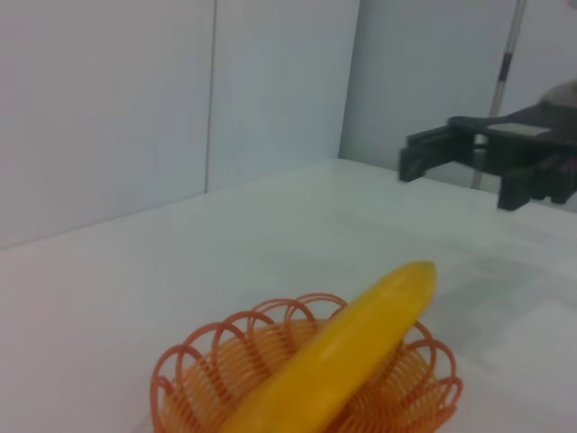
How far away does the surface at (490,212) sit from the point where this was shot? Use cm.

About 79.6cm.

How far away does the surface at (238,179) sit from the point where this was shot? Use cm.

About 78.7cm.

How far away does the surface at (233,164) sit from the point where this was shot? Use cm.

About 76.6cm.

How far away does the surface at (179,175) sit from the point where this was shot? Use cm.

About 67.7cm.

